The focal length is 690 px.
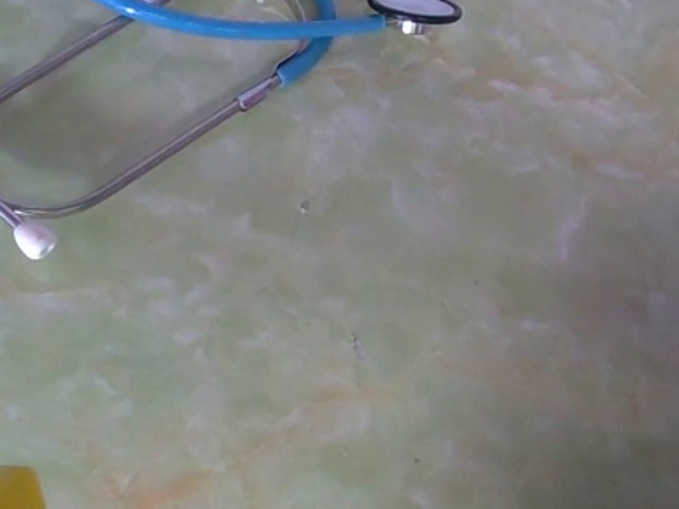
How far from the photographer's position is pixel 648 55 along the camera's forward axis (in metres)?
0.388

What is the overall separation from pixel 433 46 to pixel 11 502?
303 mm

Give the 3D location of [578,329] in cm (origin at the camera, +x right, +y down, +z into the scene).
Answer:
(11.0, 3.5, 31.2)

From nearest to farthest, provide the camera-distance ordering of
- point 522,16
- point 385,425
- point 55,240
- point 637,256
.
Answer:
1. point 55,240
2. point 385,425
3. point 637,256
4. point 522,16

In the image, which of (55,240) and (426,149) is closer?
(55,240)

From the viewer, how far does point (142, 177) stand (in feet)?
0.918

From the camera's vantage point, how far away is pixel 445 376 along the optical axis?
0.938 ft

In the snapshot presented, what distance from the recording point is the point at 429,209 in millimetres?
311

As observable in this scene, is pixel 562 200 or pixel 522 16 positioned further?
pixel 522 16

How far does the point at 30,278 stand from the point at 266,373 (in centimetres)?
9.2

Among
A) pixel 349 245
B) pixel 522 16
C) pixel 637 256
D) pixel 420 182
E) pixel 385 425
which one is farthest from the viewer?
pixel 522 16

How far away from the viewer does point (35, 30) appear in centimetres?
28.8

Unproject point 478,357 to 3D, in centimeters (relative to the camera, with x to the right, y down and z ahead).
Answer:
(6.0, 4.4, 29.3)

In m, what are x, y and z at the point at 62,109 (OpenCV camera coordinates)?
(-0.110, -0.058, 0.278)

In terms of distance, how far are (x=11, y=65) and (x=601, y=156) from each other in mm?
278

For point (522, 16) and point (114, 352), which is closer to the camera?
point (114, 352)

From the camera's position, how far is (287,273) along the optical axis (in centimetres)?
28.2

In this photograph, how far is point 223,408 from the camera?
257mm

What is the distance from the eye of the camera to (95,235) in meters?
0.266

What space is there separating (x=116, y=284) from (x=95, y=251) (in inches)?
0.60

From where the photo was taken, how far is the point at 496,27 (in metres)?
0.361

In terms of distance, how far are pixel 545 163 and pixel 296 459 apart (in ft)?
0.617

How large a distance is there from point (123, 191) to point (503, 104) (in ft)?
0.620
